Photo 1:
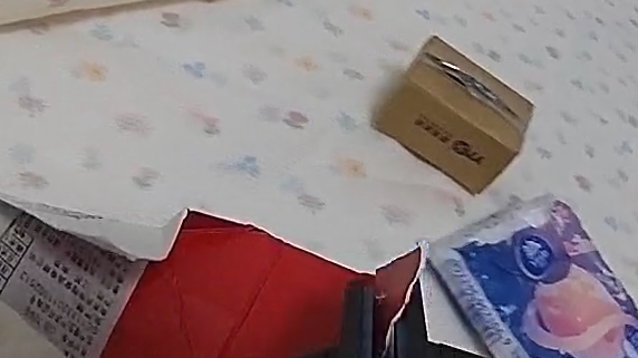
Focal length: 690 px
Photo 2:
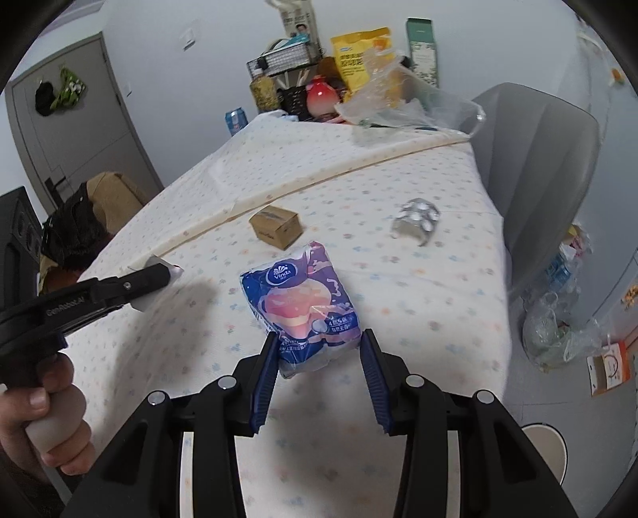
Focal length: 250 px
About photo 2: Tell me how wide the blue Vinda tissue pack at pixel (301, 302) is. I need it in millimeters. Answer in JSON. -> {"estimate_mm": 46}
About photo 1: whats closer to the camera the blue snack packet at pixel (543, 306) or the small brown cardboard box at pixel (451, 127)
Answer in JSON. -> {"estimate": "blue snack packet"}
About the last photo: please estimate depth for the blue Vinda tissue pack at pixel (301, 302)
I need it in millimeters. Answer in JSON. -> {"estimate_mm": 128}
